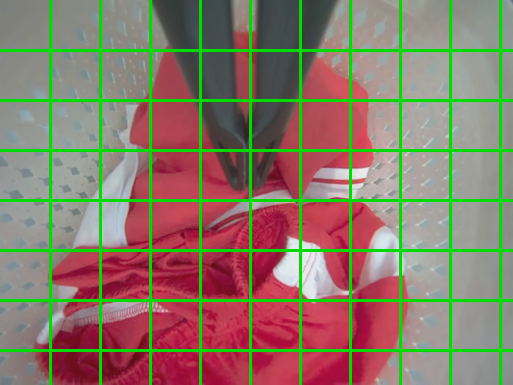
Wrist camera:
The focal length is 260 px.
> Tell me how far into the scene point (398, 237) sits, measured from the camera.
17.3 cm
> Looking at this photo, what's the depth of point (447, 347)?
12.1 cm
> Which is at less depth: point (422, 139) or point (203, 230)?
Point (203, 230)
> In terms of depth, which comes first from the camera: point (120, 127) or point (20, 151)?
Point (20, 151)
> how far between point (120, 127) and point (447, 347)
21.7 cm
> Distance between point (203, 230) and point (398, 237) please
12.5 cm
